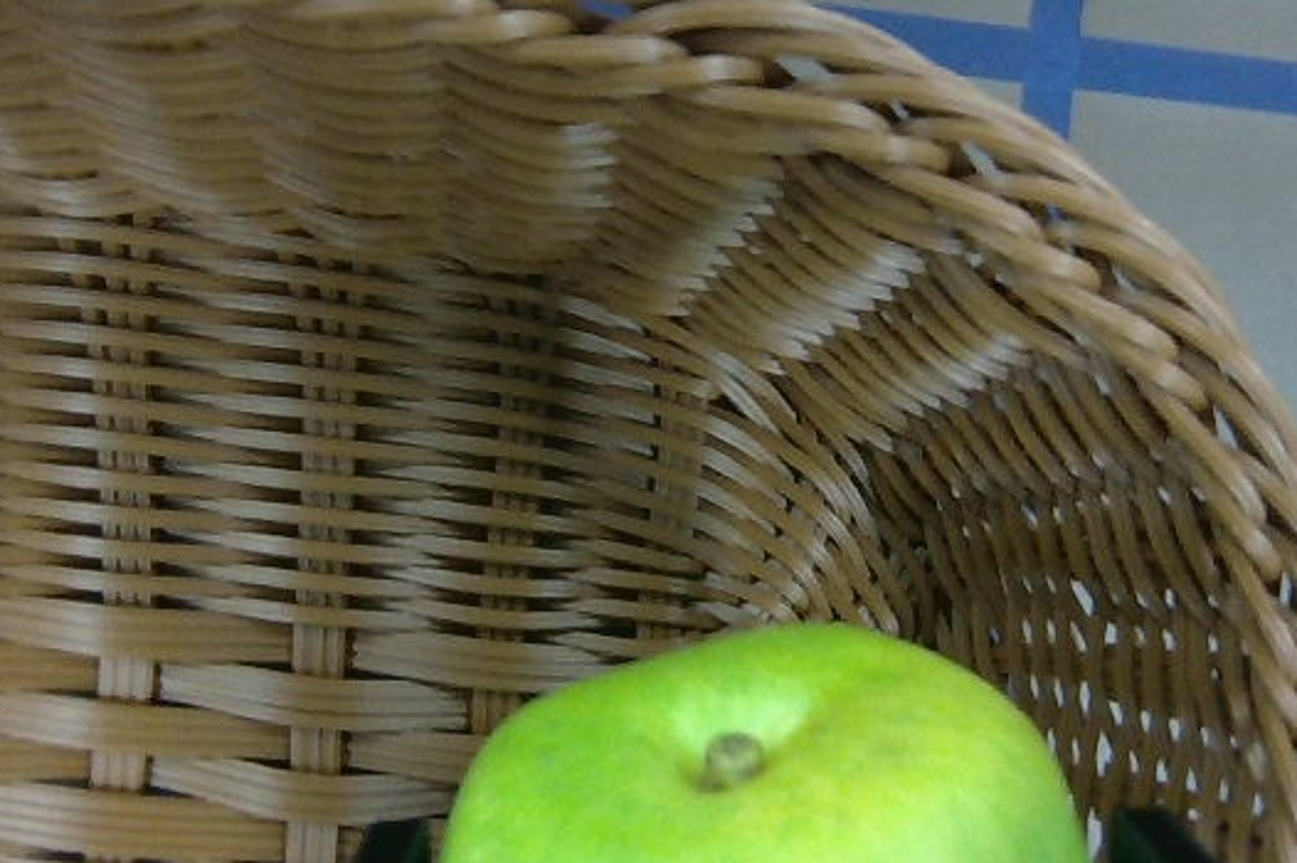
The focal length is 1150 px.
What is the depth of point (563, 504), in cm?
20.5
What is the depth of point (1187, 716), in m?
0.180
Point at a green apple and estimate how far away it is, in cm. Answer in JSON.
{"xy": [790, 824], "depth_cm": 12.6}
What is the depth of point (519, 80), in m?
0.144
